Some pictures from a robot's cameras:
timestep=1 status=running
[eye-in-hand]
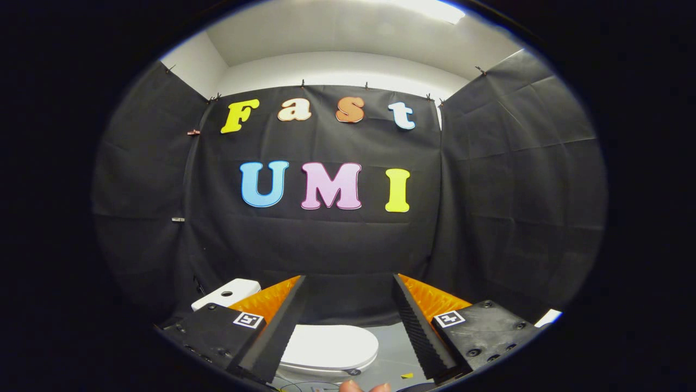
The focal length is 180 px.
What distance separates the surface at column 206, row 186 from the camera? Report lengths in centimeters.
89.7 cm or so.
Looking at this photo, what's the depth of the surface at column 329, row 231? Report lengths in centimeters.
Around 101.1 cm.
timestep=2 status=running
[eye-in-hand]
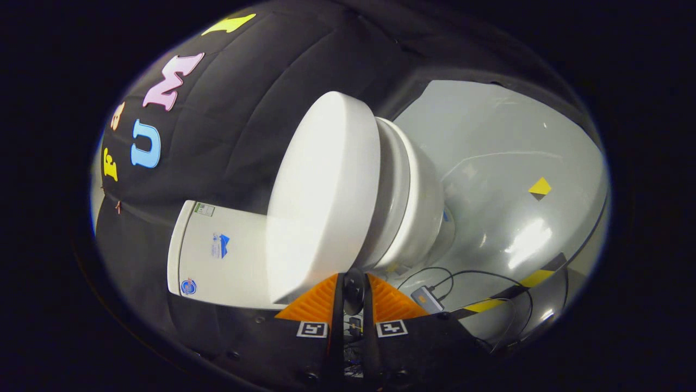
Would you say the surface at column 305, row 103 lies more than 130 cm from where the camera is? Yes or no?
no
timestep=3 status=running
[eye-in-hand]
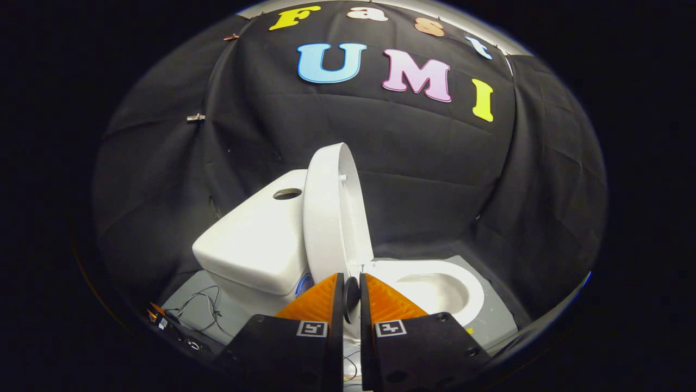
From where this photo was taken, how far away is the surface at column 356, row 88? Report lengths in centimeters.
Maybe 64.8 cm.
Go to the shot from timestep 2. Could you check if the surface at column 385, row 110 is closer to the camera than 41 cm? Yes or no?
no
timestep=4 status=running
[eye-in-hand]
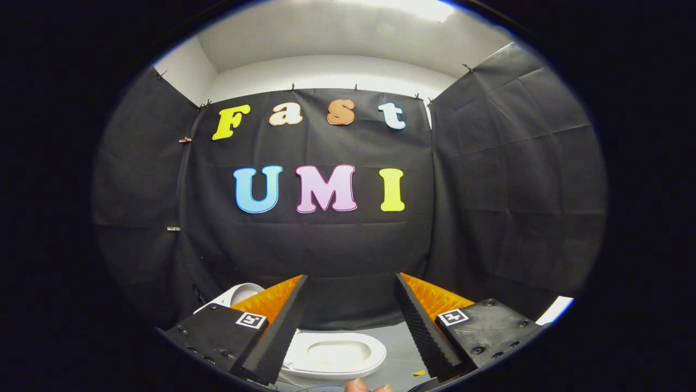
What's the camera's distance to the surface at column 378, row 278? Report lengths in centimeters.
About 104.8 cm from the camera.
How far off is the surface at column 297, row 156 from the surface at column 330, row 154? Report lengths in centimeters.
The distance is about 20.5 cm.
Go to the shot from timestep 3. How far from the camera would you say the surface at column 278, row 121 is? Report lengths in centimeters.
That's 71.5 cm.
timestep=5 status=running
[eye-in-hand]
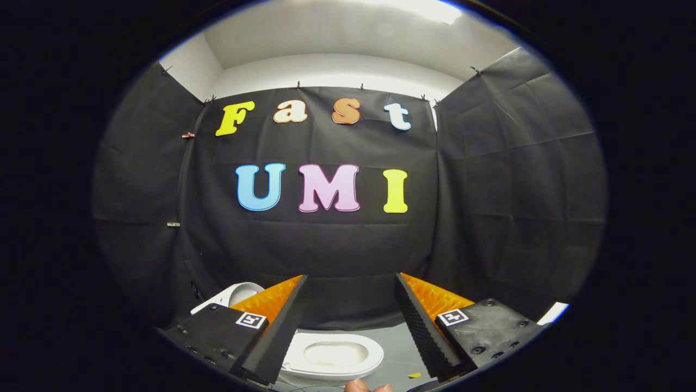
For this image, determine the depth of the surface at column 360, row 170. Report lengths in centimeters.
That's 105.5 cm.
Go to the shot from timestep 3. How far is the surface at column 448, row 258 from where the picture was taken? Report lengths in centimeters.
Roughly 112.5 cm.
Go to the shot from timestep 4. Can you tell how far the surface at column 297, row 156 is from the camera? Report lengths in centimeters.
Depth: 102.5 cm.
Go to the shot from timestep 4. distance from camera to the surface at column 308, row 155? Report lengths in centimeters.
Estimated at 103.7 cm.
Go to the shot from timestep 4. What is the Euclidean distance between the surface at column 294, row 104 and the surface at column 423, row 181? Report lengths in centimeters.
approx 111.5 cm
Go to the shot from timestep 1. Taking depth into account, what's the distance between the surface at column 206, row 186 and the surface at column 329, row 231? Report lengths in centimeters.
Roughly 95.3 cm.
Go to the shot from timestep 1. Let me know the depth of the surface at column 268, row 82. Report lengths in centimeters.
101.3 cm, roughly.
